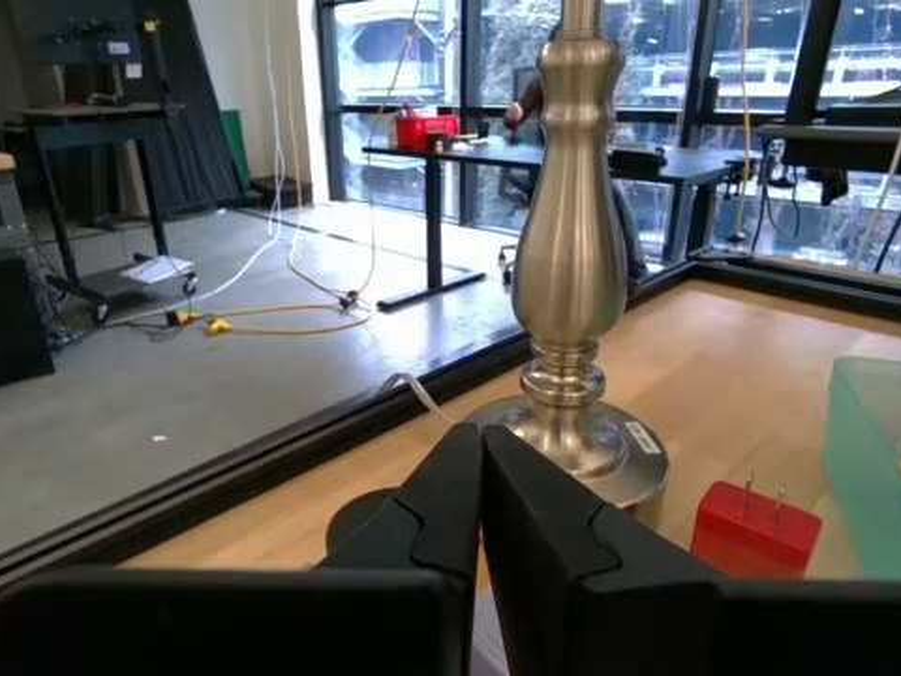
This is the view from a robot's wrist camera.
Input: Give me the side offset to the red plug block, measured from the fingertips. No need to be exact. Write numbers in words.
Output: one hundred thirty-five millimetres to the right
Input: The red plug block — how far ahead of the fingertips along the approach axis? No need to be exact. Write numbers in words.
Output: one hundred twenty-three millimetres
Input: What up/down adjustment of the end effector, in its own frame, centers it on the red plug block? No need to be exact. Write numbers in words.
Output: one hundred twelve millimetres down
